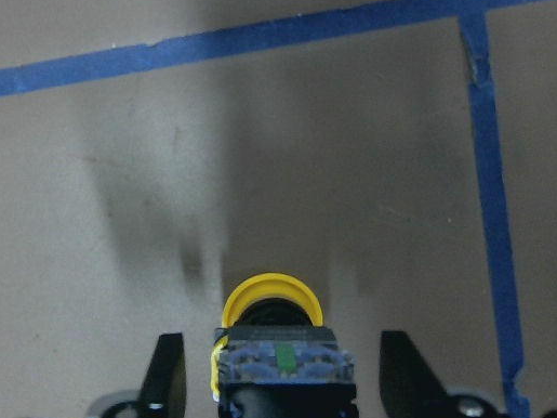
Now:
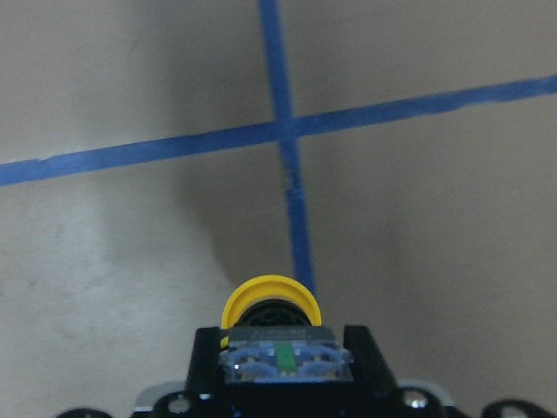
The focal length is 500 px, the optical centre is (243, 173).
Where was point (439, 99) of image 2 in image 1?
out of view
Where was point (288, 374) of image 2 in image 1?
moved
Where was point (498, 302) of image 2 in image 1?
out of view
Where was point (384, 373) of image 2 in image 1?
on the gripper
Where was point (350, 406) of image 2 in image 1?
on the gripper
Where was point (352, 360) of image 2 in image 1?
on the gripper
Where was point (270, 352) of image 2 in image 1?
moved
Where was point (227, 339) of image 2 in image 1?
on the gripper
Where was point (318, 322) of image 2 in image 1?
moved
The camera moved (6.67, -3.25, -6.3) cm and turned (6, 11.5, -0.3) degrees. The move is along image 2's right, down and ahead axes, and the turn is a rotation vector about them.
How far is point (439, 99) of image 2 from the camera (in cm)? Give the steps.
Same point in image 1: out of view, so can't triangulate
Depth ≈ 29.2 cm
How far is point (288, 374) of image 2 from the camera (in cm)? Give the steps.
Same point in image 1: it moved, so can't triangulate
Depth ≈ 13.1 cm
